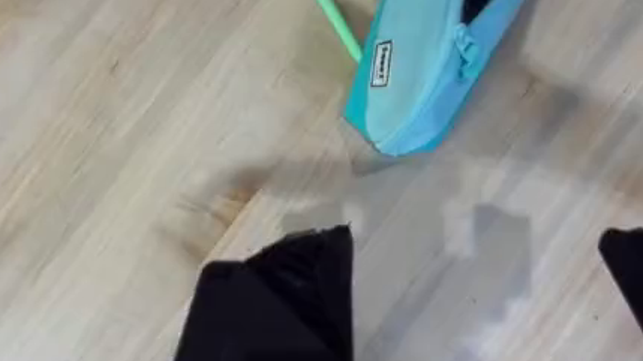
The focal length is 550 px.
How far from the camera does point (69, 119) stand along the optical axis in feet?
1.422

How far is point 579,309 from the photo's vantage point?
414 millimetres

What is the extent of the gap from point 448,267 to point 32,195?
324 millimetres

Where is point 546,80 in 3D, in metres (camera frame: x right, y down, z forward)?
(0.179, -0.080, 0.428)

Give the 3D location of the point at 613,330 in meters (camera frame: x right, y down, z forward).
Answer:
(0.230, 0.118, 0.412)

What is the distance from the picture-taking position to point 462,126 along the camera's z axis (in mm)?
427

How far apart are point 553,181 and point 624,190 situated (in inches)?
2.25

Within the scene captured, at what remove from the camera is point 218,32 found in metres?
0.436

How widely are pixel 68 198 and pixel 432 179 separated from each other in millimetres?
280

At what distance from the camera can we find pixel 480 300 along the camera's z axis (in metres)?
0.416

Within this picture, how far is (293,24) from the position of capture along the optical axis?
0.435m

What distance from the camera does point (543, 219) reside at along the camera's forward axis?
16.53 inches

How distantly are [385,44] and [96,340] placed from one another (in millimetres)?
308

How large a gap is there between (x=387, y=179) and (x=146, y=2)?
0.763ft

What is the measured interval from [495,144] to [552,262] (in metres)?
0.103

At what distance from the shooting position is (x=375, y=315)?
1.369ft

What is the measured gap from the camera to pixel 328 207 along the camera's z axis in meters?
0.424

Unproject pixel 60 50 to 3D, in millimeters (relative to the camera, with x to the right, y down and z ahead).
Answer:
(-200, -100, 438)
